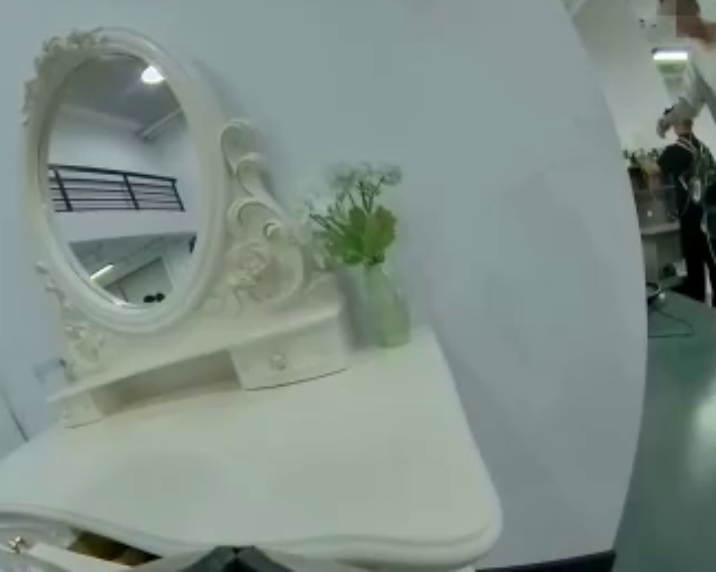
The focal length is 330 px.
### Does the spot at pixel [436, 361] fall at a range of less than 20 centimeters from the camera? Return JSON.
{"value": false}

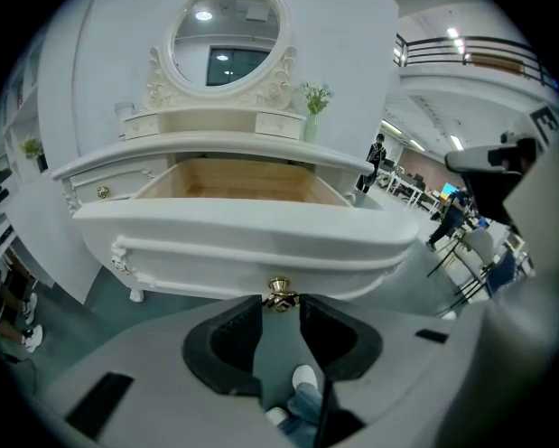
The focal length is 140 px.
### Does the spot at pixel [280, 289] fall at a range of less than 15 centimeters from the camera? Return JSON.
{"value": true}

